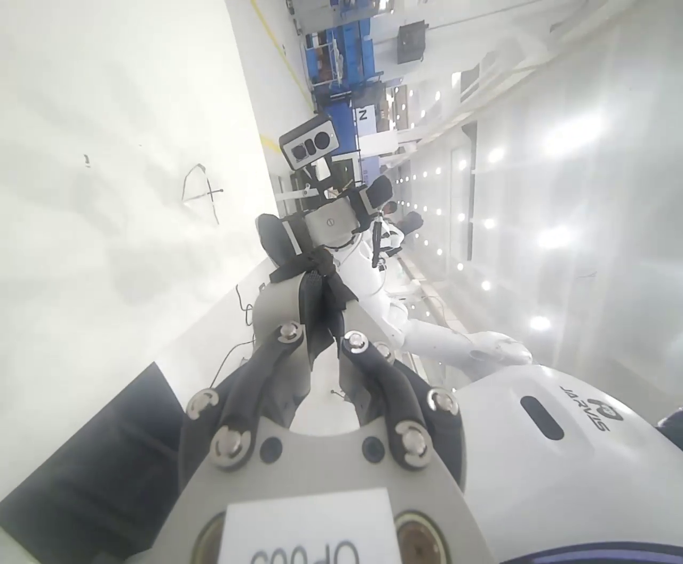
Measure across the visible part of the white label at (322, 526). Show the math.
Actual size: about 3.4 cm
Opposite edges: (224, 526), (394, 526)
Size in pixels = 394 - 224 = 170 px
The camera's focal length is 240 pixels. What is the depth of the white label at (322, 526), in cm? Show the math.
Distance = focal length * actual size / size in pixels = 240 * 3.4 / 170 = 4.8 cm
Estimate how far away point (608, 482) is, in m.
0.273
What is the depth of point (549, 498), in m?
0.288
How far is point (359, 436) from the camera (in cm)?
6.4
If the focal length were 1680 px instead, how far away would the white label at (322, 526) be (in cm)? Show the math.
Distance = focal length * actual size / size in pixels = 1680 * 3.4 / 170 = 33.6 cm
